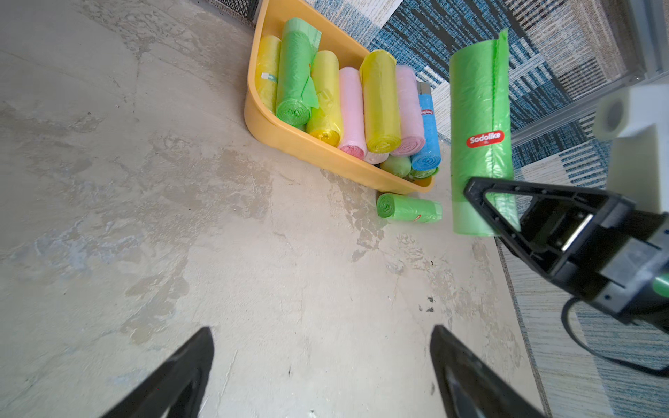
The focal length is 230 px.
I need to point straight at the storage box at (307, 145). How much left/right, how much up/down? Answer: It needs 20 mm left and 15 mm up.
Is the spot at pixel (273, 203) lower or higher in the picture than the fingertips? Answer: The spot at pixel (273, 203) is higher in the picture.
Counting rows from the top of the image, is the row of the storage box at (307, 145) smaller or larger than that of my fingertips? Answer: The row number is smaller for the storage box at (307, 145).
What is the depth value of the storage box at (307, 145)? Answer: Around 296 mm.
